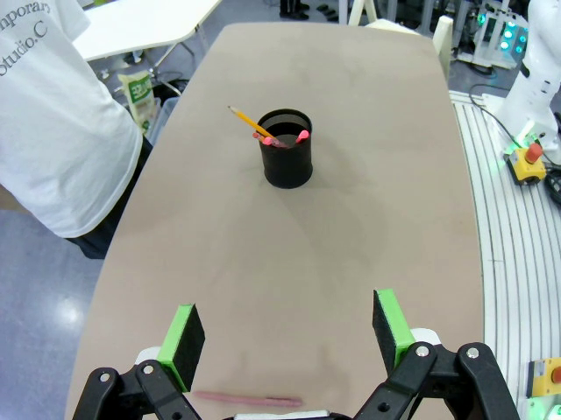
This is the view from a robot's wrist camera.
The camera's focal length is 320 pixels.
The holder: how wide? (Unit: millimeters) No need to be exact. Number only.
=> 73
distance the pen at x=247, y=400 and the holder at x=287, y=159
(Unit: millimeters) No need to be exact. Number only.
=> 337
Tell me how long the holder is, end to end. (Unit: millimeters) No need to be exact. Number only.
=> 128
